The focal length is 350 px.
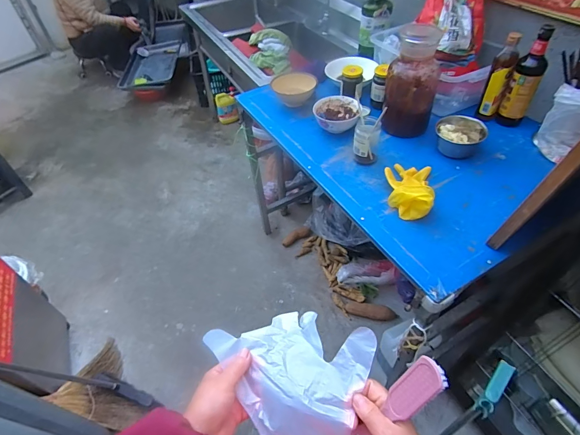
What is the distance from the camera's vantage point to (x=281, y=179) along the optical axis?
1.705 m

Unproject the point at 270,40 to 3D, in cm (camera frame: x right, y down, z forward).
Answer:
(-9.2, -82.6, 161.4)

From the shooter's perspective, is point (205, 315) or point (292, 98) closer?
point (292, 98)

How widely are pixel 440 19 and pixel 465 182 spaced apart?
515 millimetres

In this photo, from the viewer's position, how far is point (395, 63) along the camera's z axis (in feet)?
3.067

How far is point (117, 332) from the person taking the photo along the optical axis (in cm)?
145.4

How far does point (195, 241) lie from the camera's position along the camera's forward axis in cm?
176.3

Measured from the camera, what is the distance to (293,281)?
63.00 inches

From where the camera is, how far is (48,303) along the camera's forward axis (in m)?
1.466

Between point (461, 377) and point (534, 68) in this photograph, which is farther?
point (461, 377)

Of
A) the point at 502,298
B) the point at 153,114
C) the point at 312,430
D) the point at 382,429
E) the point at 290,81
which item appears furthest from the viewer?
the point at 153,114

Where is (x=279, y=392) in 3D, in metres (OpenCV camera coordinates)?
(-0.013, 0.213, 0.422)

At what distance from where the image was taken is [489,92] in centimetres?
99.6

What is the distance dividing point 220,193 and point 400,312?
1149 mm

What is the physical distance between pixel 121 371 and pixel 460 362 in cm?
122.3

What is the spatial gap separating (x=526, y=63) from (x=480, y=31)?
205mm

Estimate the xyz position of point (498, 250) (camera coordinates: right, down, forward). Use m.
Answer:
(0.448, 0.071, 0.741)

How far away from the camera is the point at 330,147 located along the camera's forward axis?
3.360 feet

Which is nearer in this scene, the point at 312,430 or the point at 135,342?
the point at 312,430

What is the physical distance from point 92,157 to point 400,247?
2190 mm

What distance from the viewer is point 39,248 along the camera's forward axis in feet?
5.550

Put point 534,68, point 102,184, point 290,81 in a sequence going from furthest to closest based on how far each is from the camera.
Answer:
point 102,184 → point 290,81 → point 534,68

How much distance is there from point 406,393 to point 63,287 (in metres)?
1.682
